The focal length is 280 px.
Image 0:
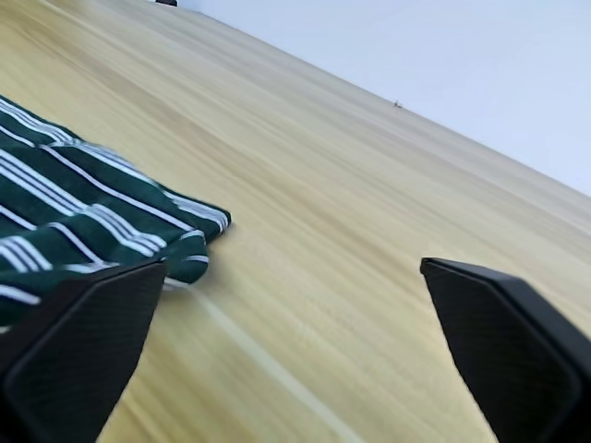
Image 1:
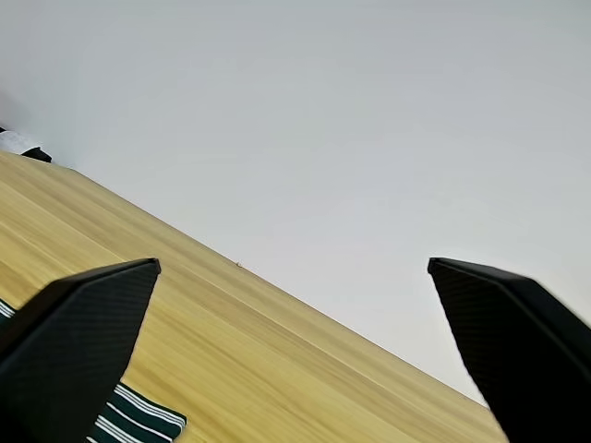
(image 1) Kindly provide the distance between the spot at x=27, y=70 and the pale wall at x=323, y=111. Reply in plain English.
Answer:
The spot at x=27, y=70 and the pale wall at x=323, y=111 are 1150 mm apart.
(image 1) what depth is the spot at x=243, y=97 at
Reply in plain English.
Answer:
Measured from the camera, the spot at x=243, y=97 is 838 mm away.
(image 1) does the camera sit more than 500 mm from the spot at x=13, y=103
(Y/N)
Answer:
Y
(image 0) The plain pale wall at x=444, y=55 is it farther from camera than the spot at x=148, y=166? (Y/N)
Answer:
Y
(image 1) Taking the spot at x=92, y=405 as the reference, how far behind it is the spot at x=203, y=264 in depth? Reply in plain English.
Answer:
How much farther the spot at x=203, y=264 is than the spot at x=92, y=405 from the camera: 670 mm.
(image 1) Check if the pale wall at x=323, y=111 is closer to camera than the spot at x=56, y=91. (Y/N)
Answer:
Y
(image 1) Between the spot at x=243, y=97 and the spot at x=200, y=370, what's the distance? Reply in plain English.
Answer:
In the real scene, the spot at x=243, y=97 and the spot at x=200, y=370 are separated by 760 mm, point to point.
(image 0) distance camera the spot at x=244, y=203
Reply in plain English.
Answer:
The spot at x=244, y=203 is at a depth of 206 mm.
